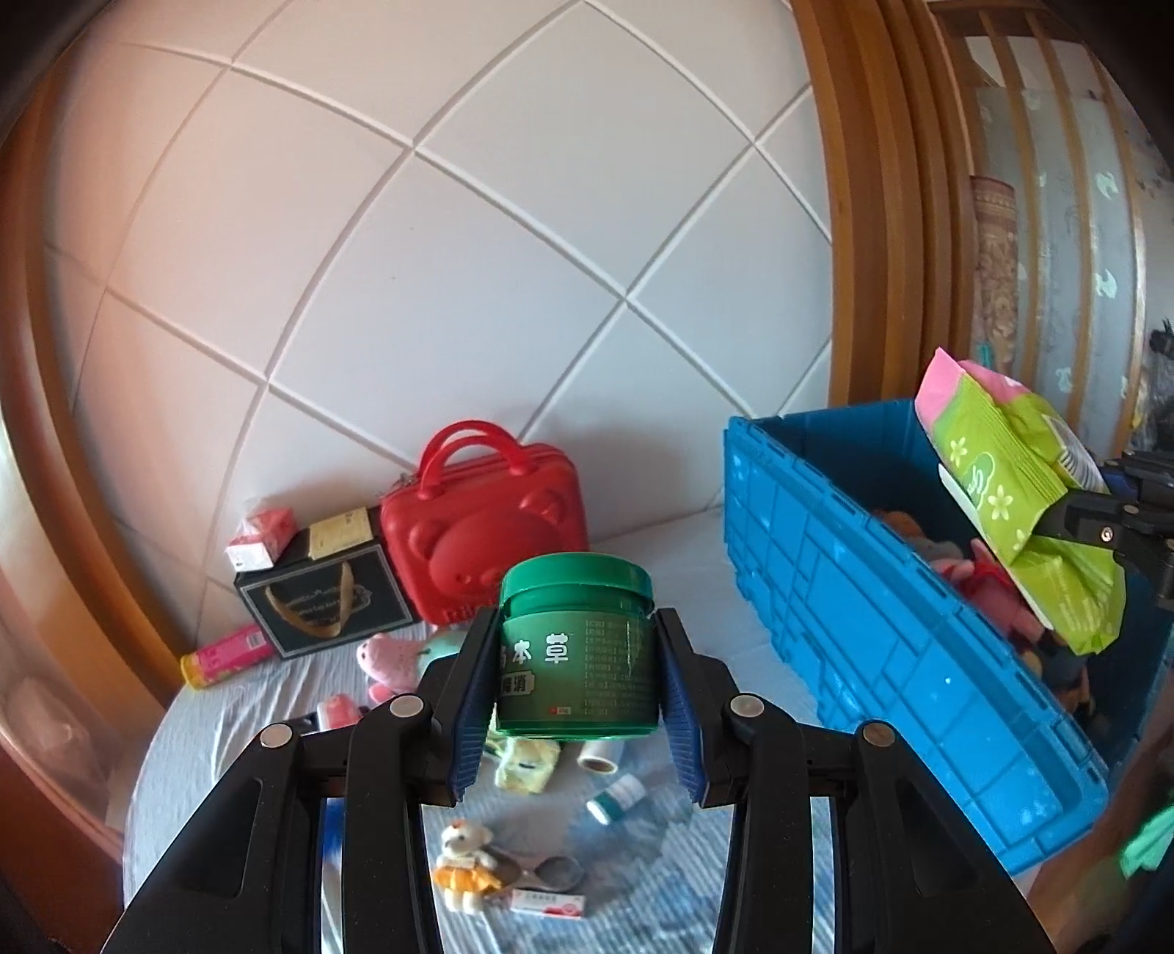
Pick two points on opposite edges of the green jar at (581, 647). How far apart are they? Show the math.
Physical size ≈ 3.7 cm
Endpoints: (501, 647), (657, 647)
Apparent size = 657 - 501 = 156 px
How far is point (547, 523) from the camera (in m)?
0.65
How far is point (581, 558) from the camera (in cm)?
10.5
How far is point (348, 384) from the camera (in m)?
0.63
